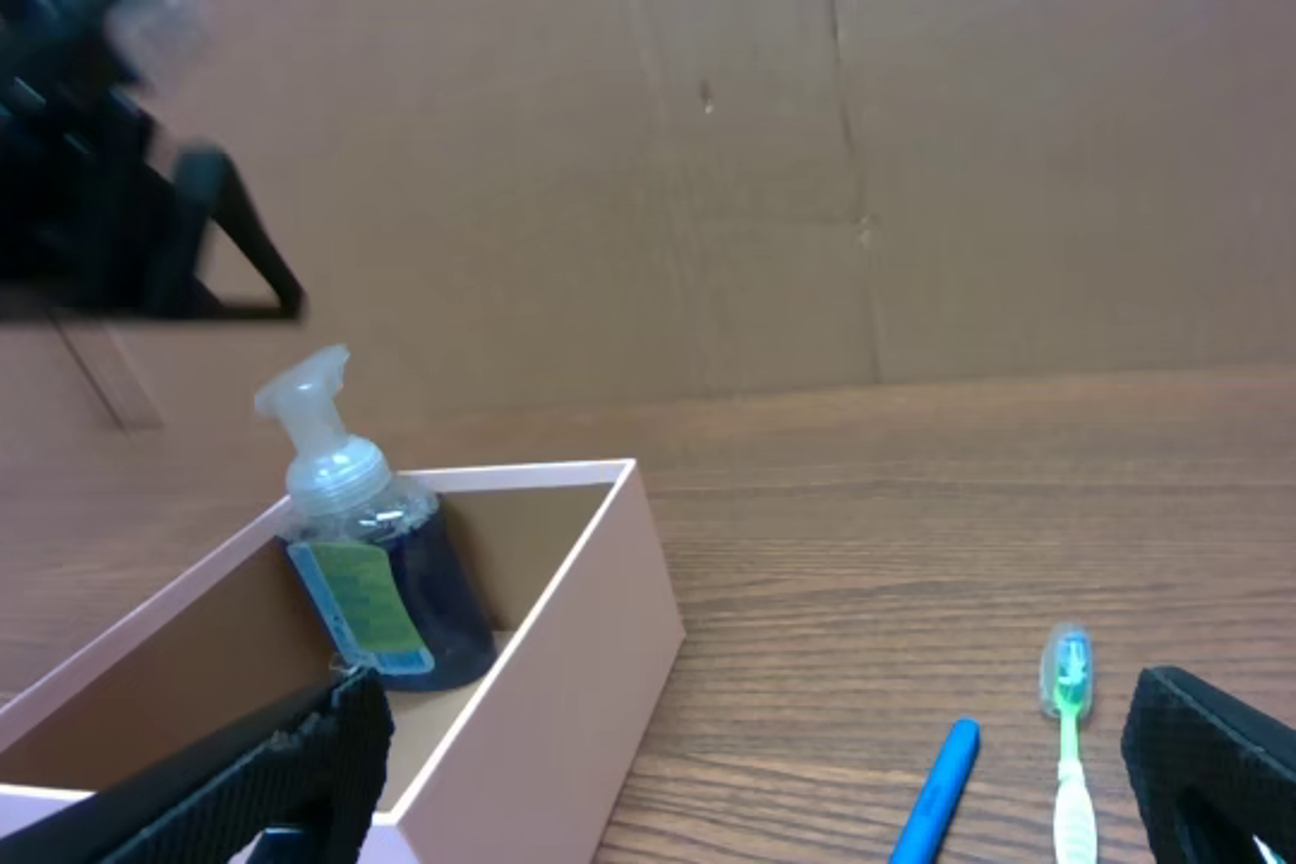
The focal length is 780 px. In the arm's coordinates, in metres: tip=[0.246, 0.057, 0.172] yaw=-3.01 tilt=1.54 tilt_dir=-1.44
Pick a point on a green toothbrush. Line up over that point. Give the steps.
Green toothbrush: pixel (1066, 658)
Where the gripper would land: below the picture
Error right in the picture ~ 0.100 m
Error up in the picture ~ 0.170 m
Picture right, in the arm's axes = (cos(yaw), sin(yaw)) = (cos(-3.01), sin(-3.01)) = (-0.991, -0.131)
Picture up, in the arm's axes = (-sin(yaw), cos(yaw)) = (0.131, -0.991)
Move = error right * picture right + error up * picture up = 0.100 * (-0.991, -0.131) + 0.170 * (0.131, -0.991) = (-0.077, -0.182) m
New position = tip + move = (0.246, 0.057) + (-0.077, -0.182) = (0.169, -0.125) m
Length of the move = sqrt((-0.077)**2 + (-0.182)**2) = 0.198 m
Lined up to begin with (within 0.02 m)? 0.198 >= 0.02, so no
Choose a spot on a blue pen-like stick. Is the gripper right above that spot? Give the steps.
Blue pen-like stick: pixel (932, 814)
Where the gripper would land: below the picture
Error right in the picture ~ 0.034 m
Error up in the picture ~ 0.113 m
Picture right, in the arm's axes = (cos(yaw), sin(yaw)) = (cos(-3.01), sin(-3.01)) = (-0.991, -0.131)
Picture up, in the arm's axes = (-sin(yaw), cos(yaw)) = (0.131, -0.991)
Move = error right * picture right + error up * picture up = 0.034 * (-0.991, -0.131) + 0.113 * (0.131, -0.991) = (-0.019, -0.116) m
New position = tip + move = (0.246, 0.057) + (-0.019, -0.116) = (0.227, -0.059) m
Length of the move = sqrt((-0.019)**2 + (-0.116)**2) = 0.118 m
Lined up (within 0.02 m)? 0.118 >= 0.02, so no
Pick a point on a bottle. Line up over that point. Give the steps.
Bottle: pixel (366, 541)
Where the gripper would land: below the picture
Error right in the picture ~ -0.194 m
Error up in the picture ~ 0.221 m
Picture right, in the arm's axes = (cos(yaw), sin(yaw)) = (cos(-3.01), sin(-3.01)) = (-0.991, -0.131)
Picture up, in the arm's axes = (-sin(yaw), cos(yaw)) = (0.131, -0.991)
Move = error right * picture right + error up * picture up = -0.194 * (-0.991, -0.131) + 0.221 * (0.131, -0.991) = (0.221, -0.194) m
New position = tip + move = (0.246, 0.057) + (0.221, -0.194) = (0.467, -0.137) m
Length of the move = sqrt(0.221**2 + (-0.194)**2) = 0.294 m
Lined up to begin with (within 0.02 m)? 0.294 >= 0.02, so no
